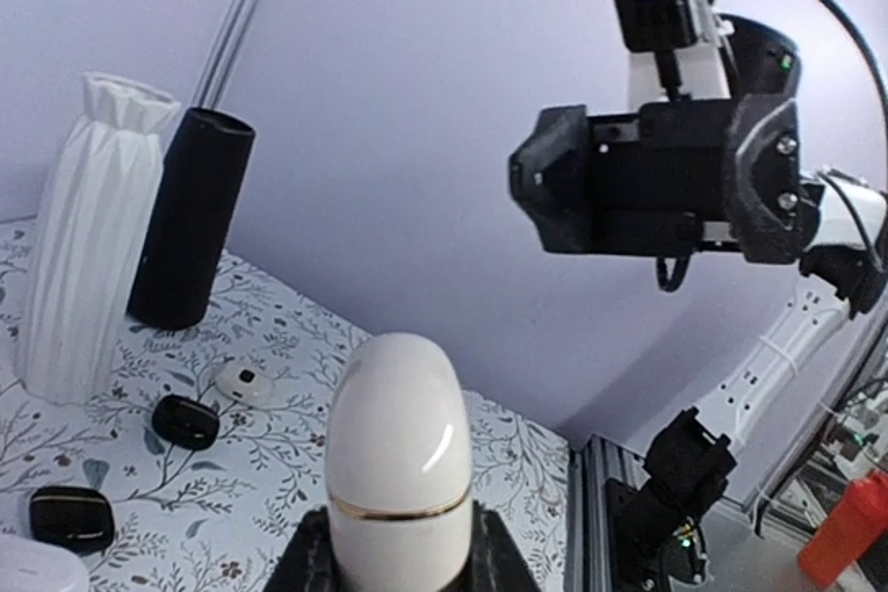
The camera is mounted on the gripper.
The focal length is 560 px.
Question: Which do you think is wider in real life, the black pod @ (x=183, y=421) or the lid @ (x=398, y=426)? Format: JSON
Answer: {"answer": "black pod"}

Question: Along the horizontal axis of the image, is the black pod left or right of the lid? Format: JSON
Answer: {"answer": "left"}

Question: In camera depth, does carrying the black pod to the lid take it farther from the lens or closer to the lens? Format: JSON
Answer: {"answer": "closer"}

